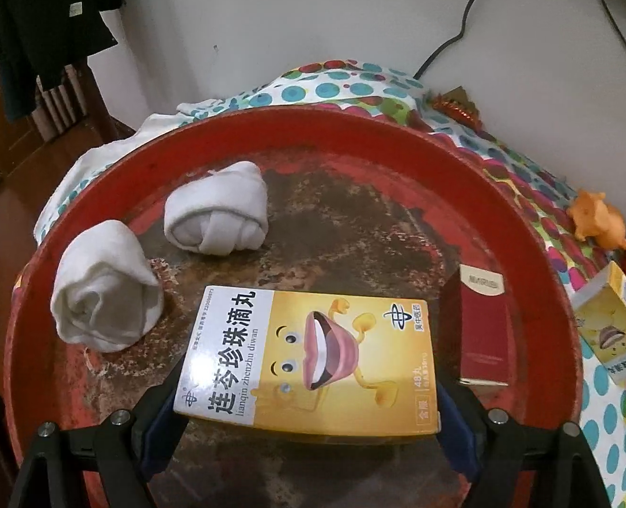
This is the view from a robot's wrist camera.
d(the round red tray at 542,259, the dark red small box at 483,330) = 7.1 centimetres
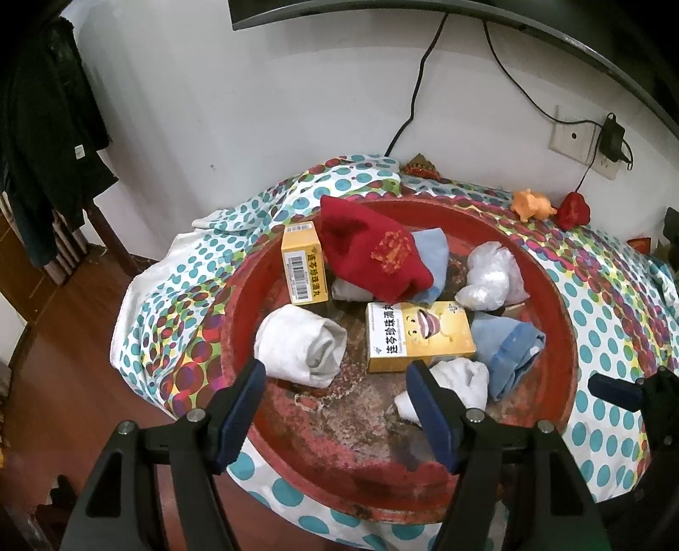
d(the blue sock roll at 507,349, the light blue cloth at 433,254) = 11.6 centimetres
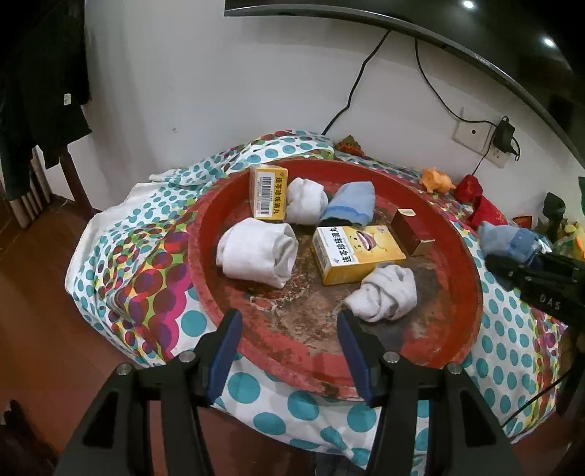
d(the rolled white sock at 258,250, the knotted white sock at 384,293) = 11.3 centimetres
